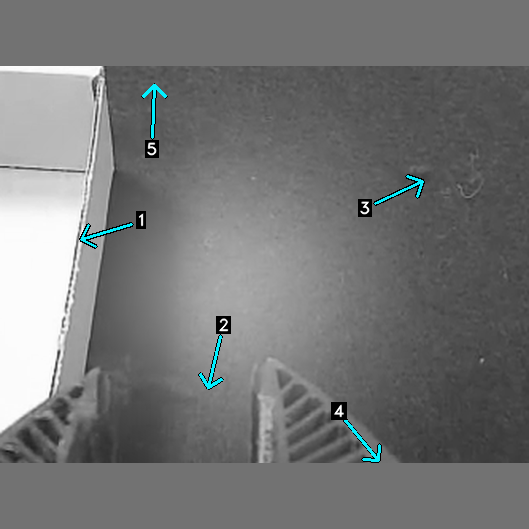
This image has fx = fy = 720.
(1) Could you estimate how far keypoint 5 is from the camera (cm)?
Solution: 31.2 cm
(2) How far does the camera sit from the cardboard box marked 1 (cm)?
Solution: 21.7 cm
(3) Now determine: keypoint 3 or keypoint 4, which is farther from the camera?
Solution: keypoint 3
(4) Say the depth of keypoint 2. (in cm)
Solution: 24.0 cm
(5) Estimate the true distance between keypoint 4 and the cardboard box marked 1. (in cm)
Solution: 13.6 cm
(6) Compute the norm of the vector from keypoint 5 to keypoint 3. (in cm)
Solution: 11.9 cm
